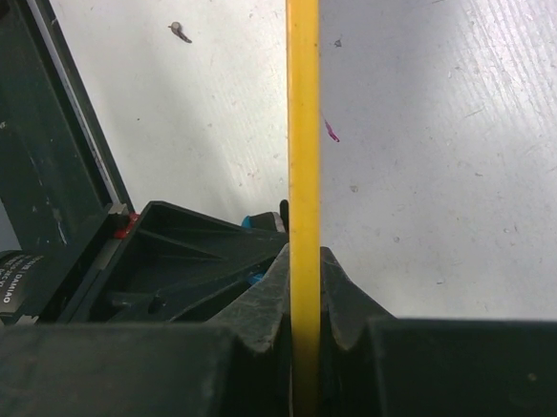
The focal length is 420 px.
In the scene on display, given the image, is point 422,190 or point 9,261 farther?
point 422,190

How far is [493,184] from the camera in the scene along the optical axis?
0.762ft

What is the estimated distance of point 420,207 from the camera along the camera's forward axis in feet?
0.836

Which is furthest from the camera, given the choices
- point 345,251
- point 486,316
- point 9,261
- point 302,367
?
point 345,251

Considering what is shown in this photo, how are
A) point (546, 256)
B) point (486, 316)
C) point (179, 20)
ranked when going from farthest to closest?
point (179, 20)
point (486, 316)
point (546, 256)

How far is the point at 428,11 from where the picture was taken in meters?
0.234

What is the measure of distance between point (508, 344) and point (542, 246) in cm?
23.5

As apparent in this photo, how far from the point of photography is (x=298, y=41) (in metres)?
0.070

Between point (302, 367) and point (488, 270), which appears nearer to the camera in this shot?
point (302, 367)

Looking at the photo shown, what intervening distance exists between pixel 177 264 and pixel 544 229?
0.202 m

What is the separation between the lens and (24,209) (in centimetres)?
44.4

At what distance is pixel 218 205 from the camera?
0.329 m

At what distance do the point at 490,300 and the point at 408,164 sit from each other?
97mm

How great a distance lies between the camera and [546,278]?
226mm

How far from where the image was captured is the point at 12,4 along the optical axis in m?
0.399

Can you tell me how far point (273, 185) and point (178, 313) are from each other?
0.134 metres

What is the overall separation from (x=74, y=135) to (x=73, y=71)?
0.189 ft

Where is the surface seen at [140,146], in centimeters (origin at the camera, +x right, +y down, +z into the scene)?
(-11.4, -5.2, 35.8)

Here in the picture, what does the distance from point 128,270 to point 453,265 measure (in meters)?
0.186

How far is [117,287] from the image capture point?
18.9cm

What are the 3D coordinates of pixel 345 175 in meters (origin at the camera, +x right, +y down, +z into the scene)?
(0.045, -0.022, 0.275)

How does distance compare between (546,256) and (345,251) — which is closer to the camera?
(546,256)

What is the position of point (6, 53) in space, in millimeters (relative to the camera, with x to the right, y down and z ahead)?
(-260, -149, 416)
